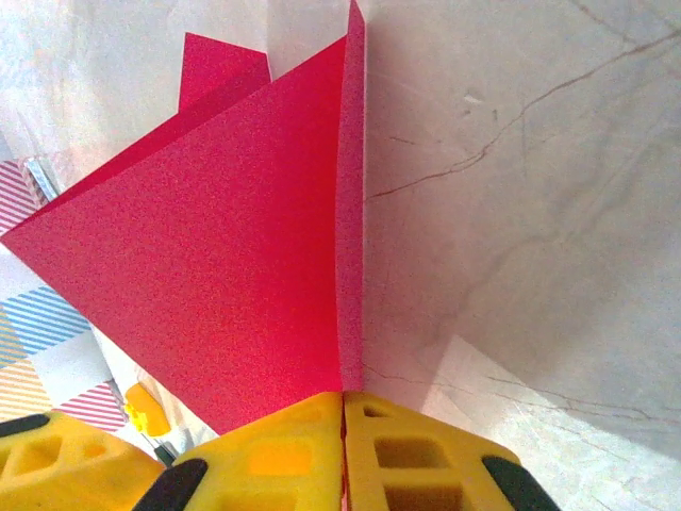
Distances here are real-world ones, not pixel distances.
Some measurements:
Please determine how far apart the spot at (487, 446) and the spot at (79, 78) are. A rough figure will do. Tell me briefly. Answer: Around 261 mm, point to point.
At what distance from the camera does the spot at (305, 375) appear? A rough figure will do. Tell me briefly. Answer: 126 mm or so.
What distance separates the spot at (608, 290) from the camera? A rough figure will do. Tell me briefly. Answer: Somewhere near 71 mm.
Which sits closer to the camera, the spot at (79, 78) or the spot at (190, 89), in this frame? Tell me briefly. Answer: Looks like the spot at (190, 89).
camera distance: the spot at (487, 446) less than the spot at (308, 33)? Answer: Yep
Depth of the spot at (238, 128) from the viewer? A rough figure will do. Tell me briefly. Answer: Around 97 mm.
